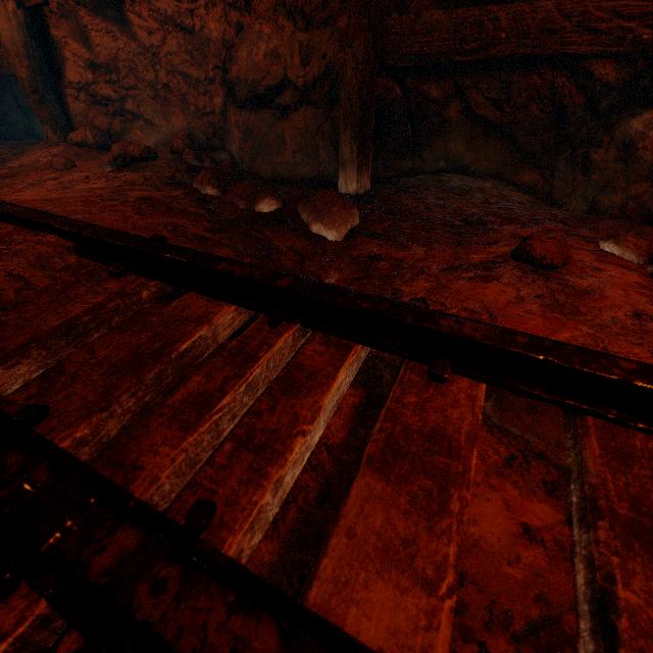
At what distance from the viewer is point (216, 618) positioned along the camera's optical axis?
39 centimetres

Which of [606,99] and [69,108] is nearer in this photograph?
[606,99]

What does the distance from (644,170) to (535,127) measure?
81 centimetres

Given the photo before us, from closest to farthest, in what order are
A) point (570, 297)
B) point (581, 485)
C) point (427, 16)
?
point (581, 485), point (570, 297), point (427, 16)

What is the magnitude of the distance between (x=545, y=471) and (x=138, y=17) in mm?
4911

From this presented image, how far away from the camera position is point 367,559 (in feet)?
1.67

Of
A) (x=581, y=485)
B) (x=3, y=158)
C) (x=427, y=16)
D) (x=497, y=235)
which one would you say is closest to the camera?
(x=581, y=485)

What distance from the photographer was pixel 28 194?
2.55 metres

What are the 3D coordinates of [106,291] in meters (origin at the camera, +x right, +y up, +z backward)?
(-0.76, 0.12, -1.13)

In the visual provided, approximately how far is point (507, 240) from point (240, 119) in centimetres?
283

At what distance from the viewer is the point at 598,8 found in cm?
165

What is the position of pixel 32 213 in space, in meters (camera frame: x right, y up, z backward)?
(-1.32, 0.51, -1.47)

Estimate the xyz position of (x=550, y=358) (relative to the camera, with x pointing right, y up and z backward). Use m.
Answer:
(0.50, -0.07, -0.73)

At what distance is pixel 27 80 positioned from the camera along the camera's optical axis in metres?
3.34

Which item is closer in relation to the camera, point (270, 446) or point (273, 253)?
point (270, 446)

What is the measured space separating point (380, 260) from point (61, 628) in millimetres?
1635

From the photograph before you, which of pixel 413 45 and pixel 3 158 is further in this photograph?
pixel 3 158

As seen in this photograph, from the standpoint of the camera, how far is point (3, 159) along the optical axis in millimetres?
4074

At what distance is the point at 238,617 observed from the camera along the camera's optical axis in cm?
39

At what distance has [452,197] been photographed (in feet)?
8.19

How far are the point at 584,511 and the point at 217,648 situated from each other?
0.64m

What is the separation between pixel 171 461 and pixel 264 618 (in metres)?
0.36

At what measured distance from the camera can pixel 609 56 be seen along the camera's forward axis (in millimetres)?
1726
